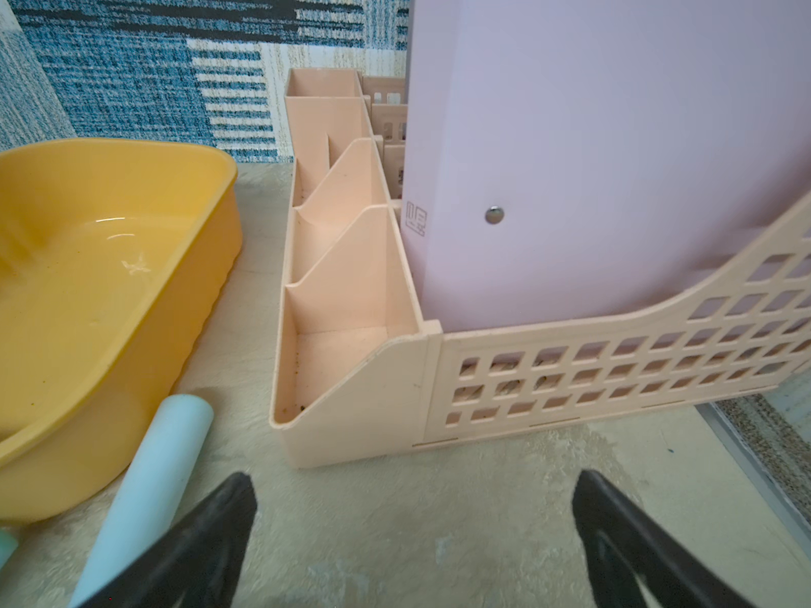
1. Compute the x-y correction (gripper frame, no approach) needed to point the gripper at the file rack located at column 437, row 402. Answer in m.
0.010 to the right and 0.021 down
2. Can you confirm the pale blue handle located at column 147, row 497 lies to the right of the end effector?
No.
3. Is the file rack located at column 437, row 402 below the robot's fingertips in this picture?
No.
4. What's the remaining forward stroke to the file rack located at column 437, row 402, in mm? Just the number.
60
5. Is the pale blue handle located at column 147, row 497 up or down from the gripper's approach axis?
down
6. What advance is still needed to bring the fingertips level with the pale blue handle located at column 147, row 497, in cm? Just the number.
3.2
